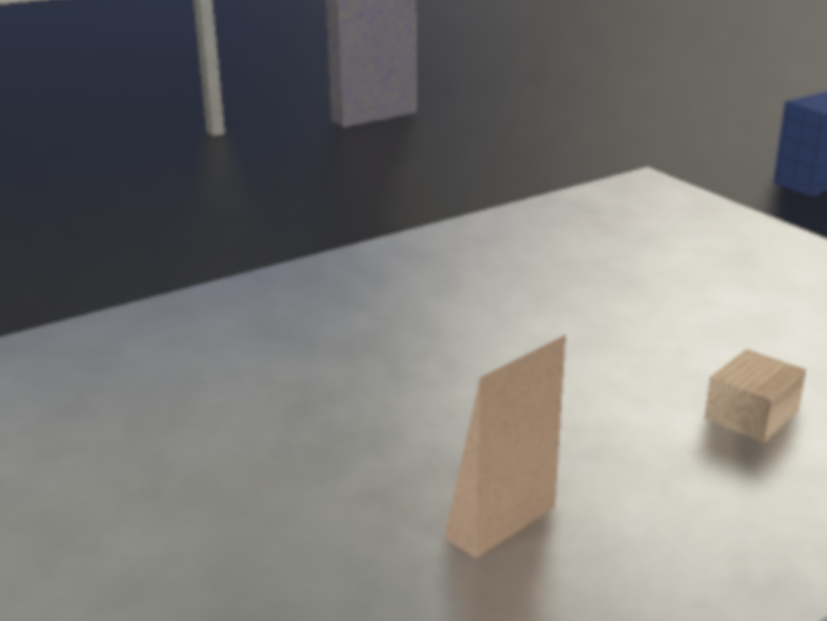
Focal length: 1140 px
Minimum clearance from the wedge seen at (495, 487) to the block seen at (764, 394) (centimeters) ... 14.6
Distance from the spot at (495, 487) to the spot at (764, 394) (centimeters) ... 21.0
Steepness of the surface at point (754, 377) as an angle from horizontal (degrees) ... 0
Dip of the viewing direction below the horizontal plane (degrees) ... 27
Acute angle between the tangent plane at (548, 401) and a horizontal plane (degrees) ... 90
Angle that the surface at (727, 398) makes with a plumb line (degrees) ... 0
